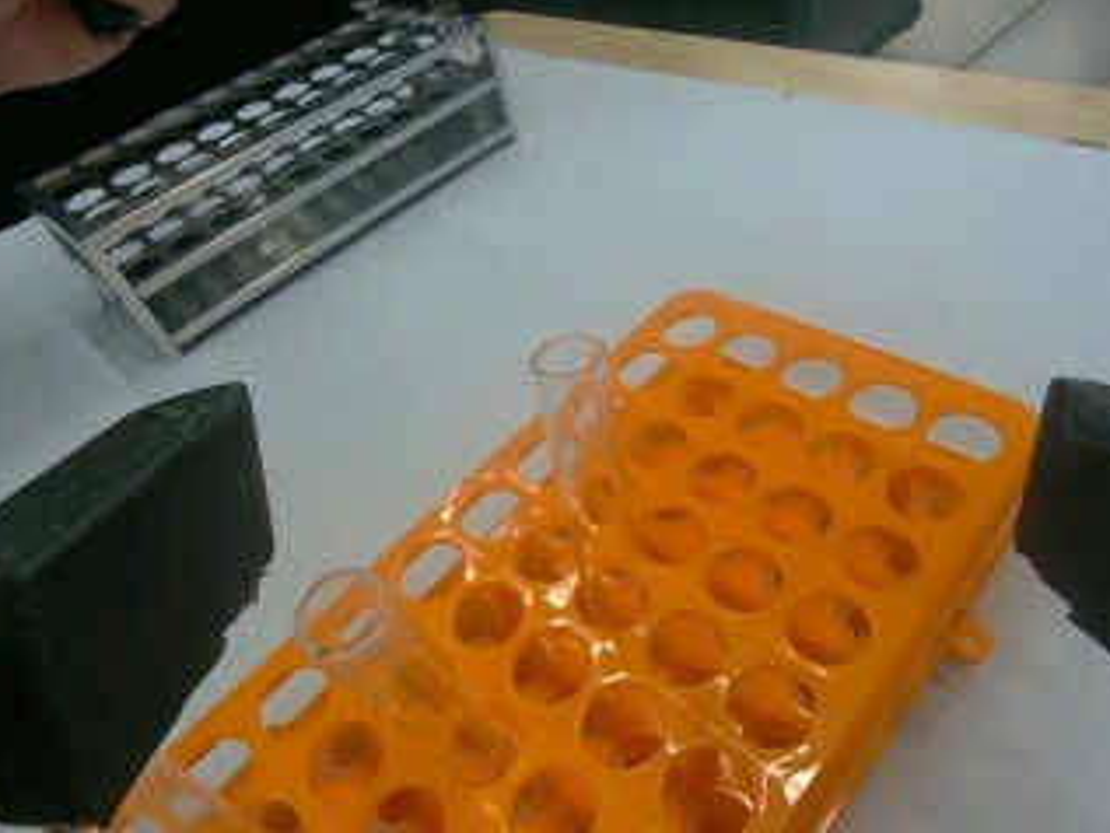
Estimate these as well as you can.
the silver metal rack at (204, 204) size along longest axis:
0.239 metres.
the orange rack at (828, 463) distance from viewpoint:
0.206 metres.
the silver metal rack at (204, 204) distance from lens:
0.369 metres.
